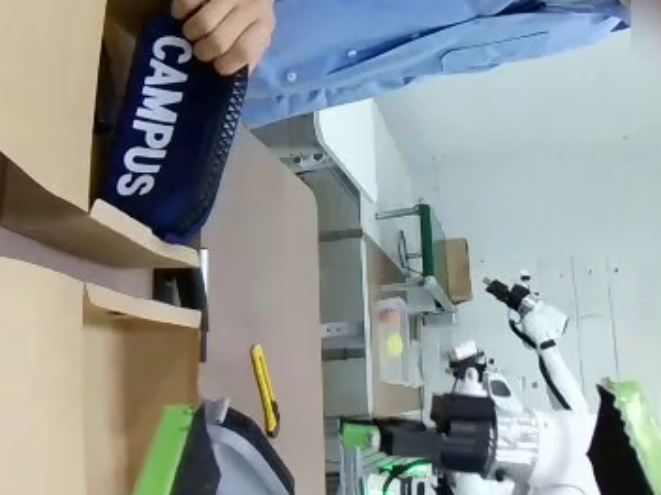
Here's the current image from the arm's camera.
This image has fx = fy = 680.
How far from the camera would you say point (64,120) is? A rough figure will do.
About 41 cm.
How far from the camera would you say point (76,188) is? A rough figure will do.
About 44 cm.
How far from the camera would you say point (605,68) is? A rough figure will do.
About 300 cm.
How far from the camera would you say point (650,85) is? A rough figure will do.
About 308 cm.
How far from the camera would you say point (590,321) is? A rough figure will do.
About 334 cm.
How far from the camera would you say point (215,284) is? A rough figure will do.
About 84 cm.
